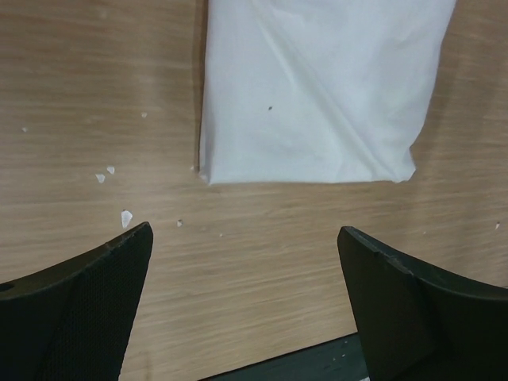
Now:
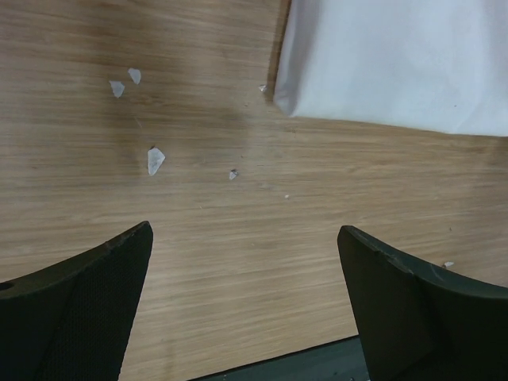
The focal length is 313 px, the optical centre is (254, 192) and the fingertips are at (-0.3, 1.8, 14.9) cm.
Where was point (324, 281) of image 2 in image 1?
[265, 298]
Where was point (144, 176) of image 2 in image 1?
[120, 228]
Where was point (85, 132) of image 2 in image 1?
[81, 205]
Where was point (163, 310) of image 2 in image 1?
[138, 326]
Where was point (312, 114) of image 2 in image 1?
[222, 182]
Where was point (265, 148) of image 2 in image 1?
[199, 204]
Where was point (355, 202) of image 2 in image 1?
[276, 235]
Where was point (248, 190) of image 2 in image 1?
[191, 233]
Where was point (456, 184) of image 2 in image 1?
[355, 216]
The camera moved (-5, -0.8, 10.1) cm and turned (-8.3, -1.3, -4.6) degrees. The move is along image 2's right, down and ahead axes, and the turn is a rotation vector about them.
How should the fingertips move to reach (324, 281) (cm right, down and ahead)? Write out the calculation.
Same point in image 1: (265, 298)
Lens distortion: small
With the camera's turn undone = (265, 298) rotated by (8.3, 1.3, 4.6) degrees = (265, 250)
Parallax in x = 265 - 324 = -59 px
Pixels from centre = 265 - 254 = 11 px
Depth = (focal length × move right - pixels from centre × move ahead) / parallax = (313 × (-5) - 11 × 10.1) / (-59) = (-1565 - 111.1) / (-59) = -1676.1 / (-59) = 28.4 cm
Right of the camera = (x - centre x) × depth / focal length = (324 - 254) × 28.4 / 313 = 6.4 cm
Down from the camera = (y - centre y) × depth / focal length = (281 - 192) × 28.4 / 313 = 8.1 cm
Offset = (right, down, depth) - fingertips = (6.4, 8.1, 28.4) - (-0.3, 1.8, 14.9) = (6.7, 6.3, 13.5) cm
Would the fingertips close on that exact spot? no
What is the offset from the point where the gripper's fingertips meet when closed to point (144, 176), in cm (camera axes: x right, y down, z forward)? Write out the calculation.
Same point in image 1: (120, 228)
Lens distortion: small
With the camera's turn undone = (120, 228) rotated by (8.3, 1.3, 4.6) degrees = (128, 172)
Parallax in x = 128 - 144 = -16 px
Pixels from centre = 128 - 254 = -126 px
Depth = (focal length × move right - pixels from centre × move ahead) / parallax = (313 × (-5) - (-126) × 10.1) / (-16) = (-1565 - (-1272.6)) / (-16) = -292.4 / (-16) = 18.3 cm
Right of the camera = (x - centre x) × depth / focal length = (144 - 254) × 18.3 / 313 = -6.4 cm
Down from the camera = (y - centre y) × depth / focal length = (176 - 192) × 18.3 / 313 = -0.9 cm
Offset = (right, down, depth) - fingertips = (-6.4, -0.9, 18.3) - (-0.3, 1.8, 14.9) = (-6.1, -2.7, 3.4) cm
Would the fingertips close on that exact spot? no
